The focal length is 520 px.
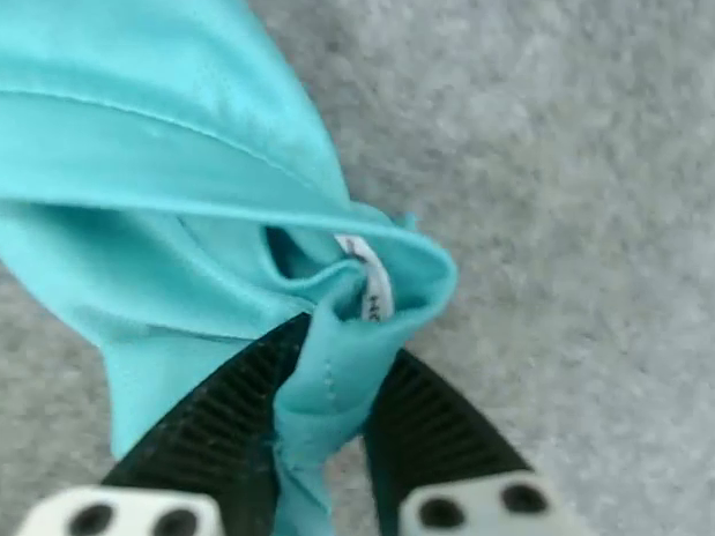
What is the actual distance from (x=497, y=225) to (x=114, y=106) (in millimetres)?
111

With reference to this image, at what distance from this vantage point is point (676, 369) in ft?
0.68

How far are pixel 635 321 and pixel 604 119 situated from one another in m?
0.08

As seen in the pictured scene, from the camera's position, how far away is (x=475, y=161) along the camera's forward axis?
0.506ft

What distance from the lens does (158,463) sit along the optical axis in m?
0.09

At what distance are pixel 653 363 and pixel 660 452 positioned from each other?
4.8 centimetres

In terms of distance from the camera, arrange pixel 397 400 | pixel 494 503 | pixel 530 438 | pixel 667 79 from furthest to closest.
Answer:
pixel 530 438 > pixel 667 79 > pixel 397 400 > pixel 494 503

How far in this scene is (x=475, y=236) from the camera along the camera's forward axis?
16.3 cm

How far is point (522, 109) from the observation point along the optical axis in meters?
0.15

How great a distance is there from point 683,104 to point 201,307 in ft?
0.52

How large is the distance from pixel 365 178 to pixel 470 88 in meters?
0.04

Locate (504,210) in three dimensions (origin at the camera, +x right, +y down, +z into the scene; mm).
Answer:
(45, -18, 163)

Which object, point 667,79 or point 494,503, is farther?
point 667,79

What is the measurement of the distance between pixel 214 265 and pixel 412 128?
6.6 centimetres

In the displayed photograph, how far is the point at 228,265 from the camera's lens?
13.9 cm

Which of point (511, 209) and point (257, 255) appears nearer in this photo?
point (257, 255)

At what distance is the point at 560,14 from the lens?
14.5 centimetres

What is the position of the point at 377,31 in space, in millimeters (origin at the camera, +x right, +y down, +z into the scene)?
(5, -61, 135)

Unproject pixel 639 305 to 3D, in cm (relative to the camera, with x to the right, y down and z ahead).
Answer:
(10.1, 1.3, 19.1)

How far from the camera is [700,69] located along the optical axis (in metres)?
0.16

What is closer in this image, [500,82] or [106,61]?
[106,61]

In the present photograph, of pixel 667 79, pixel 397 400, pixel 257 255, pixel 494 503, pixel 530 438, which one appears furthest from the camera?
pixel 530 438

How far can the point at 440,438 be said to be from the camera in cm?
9.3
